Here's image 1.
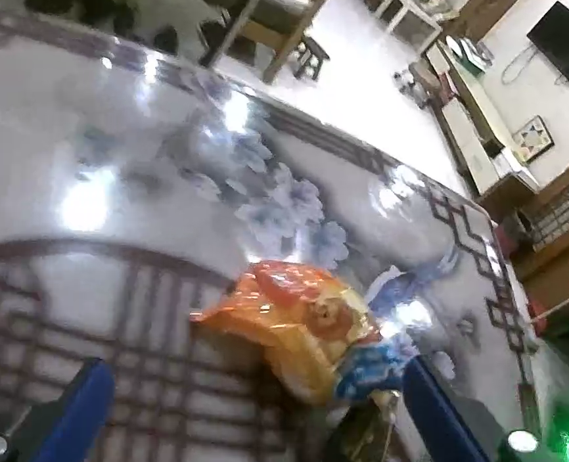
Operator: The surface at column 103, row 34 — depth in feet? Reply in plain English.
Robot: Relative to the camera, the surface at column 103, row 34 sits at a depth of 1.2 ft.
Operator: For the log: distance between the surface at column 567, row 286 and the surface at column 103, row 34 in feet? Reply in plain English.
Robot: The straight-line distance between the surface at column 567, row 286 and the surface at column 103, row 34 is 8.4 ft.
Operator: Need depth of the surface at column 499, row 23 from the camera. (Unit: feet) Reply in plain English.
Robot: The scene depth at the surface at column 499, row 23 is 10.5 ft.
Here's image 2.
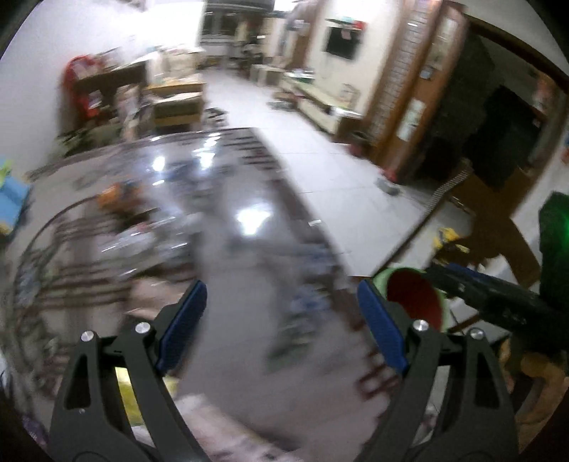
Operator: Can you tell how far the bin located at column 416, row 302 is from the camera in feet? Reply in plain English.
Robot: Along the camera's viewing axis, the bin located at column 416, row 302 is 1.7 ft out.
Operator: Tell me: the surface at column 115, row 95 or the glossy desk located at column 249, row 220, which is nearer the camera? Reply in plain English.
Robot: Of the surface at column 115, row 95 and the glossy desk located at column 249, row 220, the shallower in depth is the glossy desk located at column 249, row 220.
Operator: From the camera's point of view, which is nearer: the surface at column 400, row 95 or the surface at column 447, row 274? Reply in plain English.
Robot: Between the surface at column 400, row 95 and the surface at column 447, row 274, the lens is nearest to the surface at column 447, row 274.
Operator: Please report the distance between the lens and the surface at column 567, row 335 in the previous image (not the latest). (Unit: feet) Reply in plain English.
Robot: In camera coordinates, the surface at column 567, row 335 in the previous image (not the latest) has a depth of 7.2 ft.
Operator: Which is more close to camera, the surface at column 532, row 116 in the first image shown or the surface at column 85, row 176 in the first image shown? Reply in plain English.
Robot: Depth-wise, of the surface at column 532, row 116 in the first image shown and the surface at column 85, row 176 in the first image shown, the nearer is the surface at column 85, row 176 in the first image shown.
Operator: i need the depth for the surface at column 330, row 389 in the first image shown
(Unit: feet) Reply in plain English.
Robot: In camera coordinates, the surface at column 330, row 389 in the first image shown has a depth of 0.7 ft.
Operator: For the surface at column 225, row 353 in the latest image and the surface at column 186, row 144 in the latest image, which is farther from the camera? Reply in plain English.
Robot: Between the surface at column 225, row 353 in the latest image and the surface at column 186, row 144 in the latest image, the object deeper in the scene is the surface at column 186, row 144 in the latest image.
